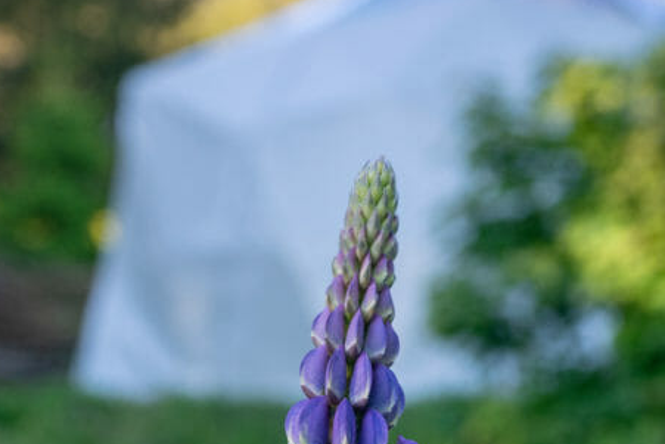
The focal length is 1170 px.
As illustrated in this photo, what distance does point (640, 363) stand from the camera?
270 inches

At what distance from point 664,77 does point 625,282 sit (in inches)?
47.6

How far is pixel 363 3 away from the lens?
1238cm

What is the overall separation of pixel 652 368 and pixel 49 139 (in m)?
16.8

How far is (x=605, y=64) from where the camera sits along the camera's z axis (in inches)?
289

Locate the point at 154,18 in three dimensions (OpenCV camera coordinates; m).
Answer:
(-4.32, -4.92, 28.57)

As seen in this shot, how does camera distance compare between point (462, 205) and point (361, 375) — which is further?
point (462, 205)

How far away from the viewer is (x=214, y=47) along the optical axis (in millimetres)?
14446

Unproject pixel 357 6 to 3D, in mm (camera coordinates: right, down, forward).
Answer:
(264, -2256, 12329)

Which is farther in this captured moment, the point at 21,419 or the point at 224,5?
the point at 224,5

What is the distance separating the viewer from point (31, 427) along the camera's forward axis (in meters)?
8.84

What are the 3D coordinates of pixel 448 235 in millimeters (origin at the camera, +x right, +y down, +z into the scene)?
(850, 97, 8547)

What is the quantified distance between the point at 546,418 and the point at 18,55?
21761 mm

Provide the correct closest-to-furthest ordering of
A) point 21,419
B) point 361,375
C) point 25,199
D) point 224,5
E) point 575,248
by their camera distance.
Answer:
point 361,375 → point 575,248 → point 21,419 → point 25,199 → point 224,5

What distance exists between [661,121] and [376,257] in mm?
6149

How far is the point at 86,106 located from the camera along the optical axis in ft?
76.6

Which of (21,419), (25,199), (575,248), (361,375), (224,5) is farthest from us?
(224,5)

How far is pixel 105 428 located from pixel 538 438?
369 centimetres

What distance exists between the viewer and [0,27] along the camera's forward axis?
2662 cm

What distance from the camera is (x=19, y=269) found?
796 inches

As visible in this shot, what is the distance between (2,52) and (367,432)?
27.5 m

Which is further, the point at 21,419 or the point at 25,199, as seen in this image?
the point at 25,199

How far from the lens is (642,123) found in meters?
6.88
